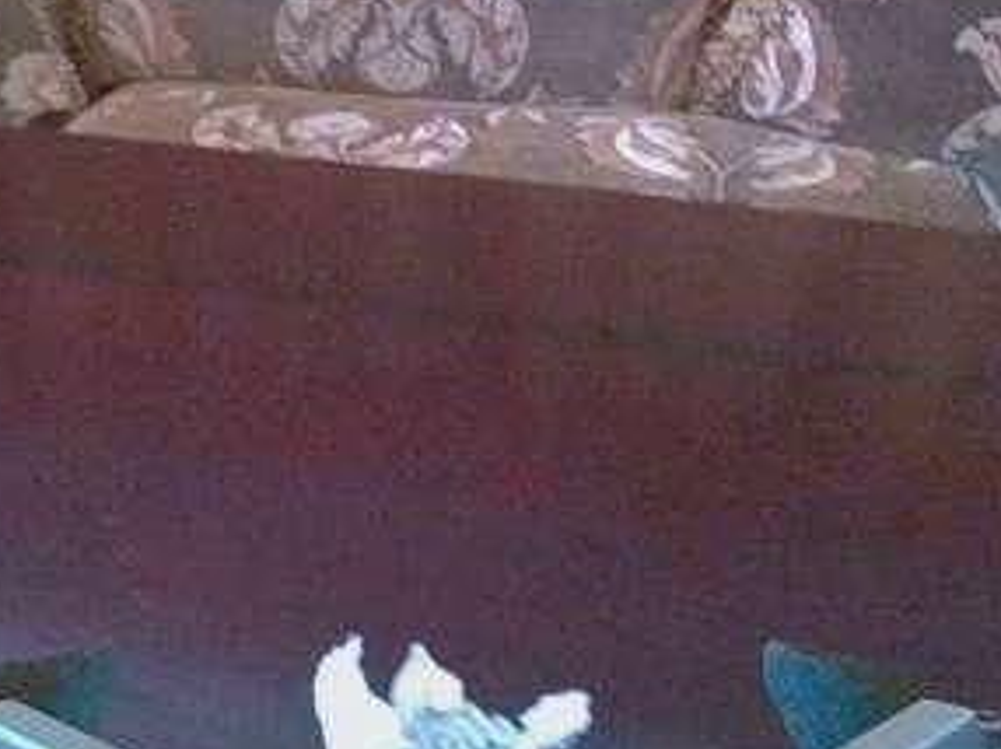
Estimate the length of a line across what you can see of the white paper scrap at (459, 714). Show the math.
True size ≈ 5.1 cm
Edges: (316, 714), (593, 714)
Apparent size = 593 − 316 = 277 px
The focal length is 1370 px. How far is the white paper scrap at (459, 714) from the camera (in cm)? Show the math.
Distance = focal length × true size ÷ apparent size = 1370 × 5.1 ÷ 277 = 25.2 cm
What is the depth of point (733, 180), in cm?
118.1
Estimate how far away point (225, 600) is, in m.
0.286
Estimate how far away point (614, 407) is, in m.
0.330
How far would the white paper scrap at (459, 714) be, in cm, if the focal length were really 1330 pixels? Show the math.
Distance = focal length × true size ÷ apparent size = 1330 × 5.1 ÷ 277 = 24.5 cm
